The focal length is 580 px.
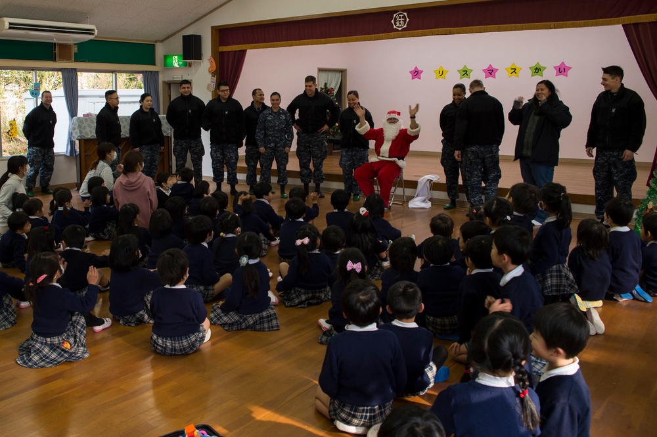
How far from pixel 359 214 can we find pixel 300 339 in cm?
103

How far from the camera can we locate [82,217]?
5.52 metres

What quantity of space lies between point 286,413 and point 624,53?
350 inches

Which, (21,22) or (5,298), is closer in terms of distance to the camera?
(5,298)

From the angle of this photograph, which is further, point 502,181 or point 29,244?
point 502,181

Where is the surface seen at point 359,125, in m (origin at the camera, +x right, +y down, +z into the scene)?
(0.38, -1.17, 7.30)

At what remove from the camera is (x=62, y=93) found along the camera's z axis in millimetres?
9344

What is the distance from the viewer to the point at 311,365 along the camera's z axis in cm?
317

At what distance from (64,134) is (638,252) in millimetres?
8546

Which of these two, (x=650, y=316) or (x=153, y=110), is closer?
(x=650, y=316)

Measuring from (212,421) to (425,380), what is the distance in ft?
3.23

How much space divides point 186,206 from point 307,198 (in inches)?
111

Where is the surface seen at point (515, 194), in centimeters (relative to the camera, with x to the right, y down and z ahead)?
(133, -17, 412)

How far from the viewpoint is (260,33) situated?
29.2ft

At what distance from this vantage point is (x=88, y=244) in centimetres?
568

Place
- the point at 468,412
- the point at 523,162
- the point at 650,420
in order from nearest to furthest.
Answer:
the point at 468,412 → the point at 650,420 → the point at 523,162

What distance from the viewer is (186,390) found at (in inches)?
114

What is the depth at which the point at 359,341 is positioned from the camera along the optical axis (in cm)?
240

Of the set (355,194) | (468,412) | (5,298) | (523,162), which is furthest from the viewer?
(355,194)

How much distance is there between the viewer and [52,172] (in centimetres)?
877

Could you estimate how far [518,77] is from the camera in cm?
1026

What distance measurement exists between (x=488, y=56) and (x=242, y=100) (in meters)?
4.70

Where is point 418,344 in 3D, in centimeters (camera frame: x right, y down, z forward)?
(40, 57, 261)
